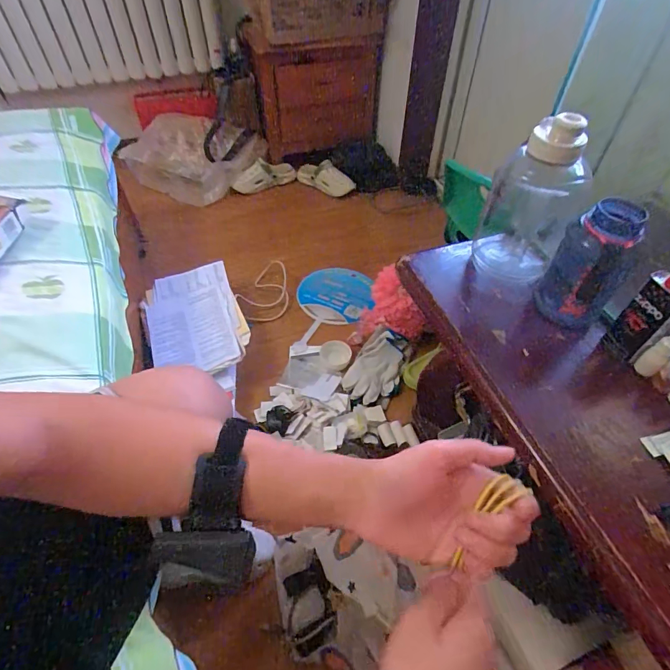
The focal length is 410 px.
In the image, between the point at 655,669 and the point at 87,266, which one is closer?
the point at 655,669

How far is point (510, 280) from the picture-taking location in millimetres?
650

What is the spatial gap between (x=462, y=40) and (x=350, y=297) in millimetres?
918

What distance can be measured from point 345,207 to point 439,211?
37.8 cm

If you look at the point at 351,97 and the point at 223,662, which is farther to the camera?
the point at 351,97

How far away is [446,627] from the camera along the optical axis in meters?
0.284

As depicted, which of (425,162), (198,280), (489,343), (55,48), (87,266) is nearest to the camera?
(489,343)

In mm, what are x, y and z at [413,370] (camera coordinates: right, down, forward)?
(219, 99, 1138)

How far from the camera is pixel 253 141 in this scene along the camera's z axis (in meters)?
1.705

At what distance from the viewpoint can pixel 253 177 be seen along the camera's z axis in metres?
1.683

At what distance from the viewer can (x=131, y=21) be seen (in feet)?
4.338

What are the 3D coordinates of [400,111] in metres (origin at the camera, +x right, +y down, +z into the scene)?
(0.251, -0.855, 1.564)

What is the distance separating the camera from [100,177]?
1.031m

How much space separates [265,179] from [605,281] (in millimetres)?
1458

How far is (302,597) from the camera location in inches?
30.55

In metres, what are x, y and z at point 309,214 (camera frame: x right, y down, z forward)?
(-0.106, -0.494, 1.678)

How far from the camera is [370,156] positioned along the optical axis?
1711mm

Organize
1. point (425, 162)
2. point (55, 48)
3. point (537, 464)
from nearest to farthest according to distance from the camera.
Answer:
point (537, 464), point (55, 48), point (425, 162)

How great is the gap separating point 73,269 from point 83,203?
225 mm

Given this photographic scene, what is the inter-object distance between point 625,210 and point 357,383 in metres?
0.715

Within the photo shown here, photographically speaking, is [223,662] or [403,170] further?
[403,170]

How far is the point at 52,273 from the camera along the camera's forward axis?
75.6 cm

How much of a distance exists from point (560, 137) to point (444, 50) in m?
1.172
